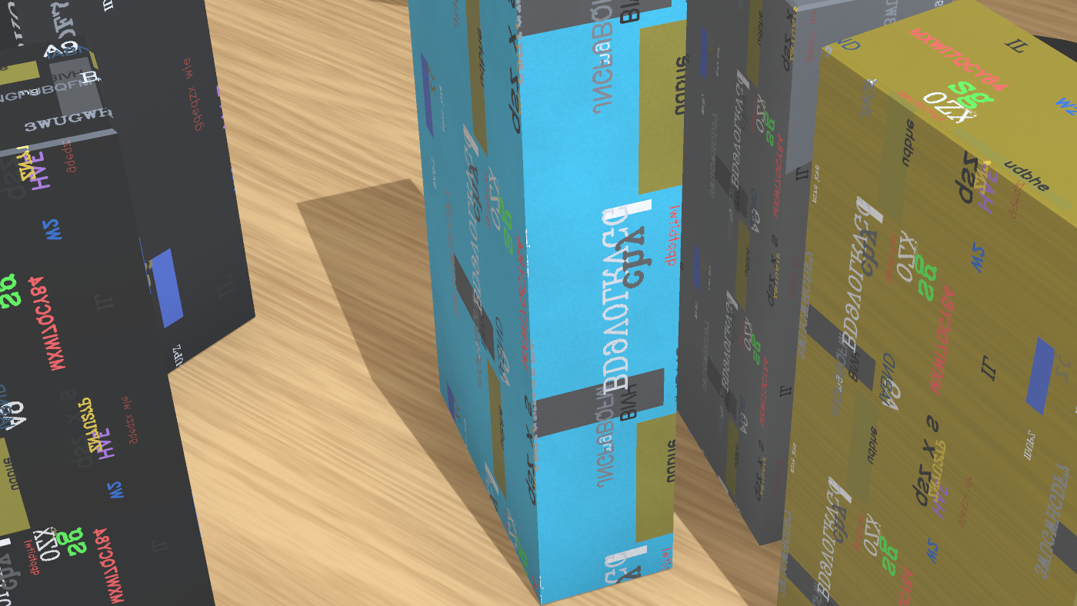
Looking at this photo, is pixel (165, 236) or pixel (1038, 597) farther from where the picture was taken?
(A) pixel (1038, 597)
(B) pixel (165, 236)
B

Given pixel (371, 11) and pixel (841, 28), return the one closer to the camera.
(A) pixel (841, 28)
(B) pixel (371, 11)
A

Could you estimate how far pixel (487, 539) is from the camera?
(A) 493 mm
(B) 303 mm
A

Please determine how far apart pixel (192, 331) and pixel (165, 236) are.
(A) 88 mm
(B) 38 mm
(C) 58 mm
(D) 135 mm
B

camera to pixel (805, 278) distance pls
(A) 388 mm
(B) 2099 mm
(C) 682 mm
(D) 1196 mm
A

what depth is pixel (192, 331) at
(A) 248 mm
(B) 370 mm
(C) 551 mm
C

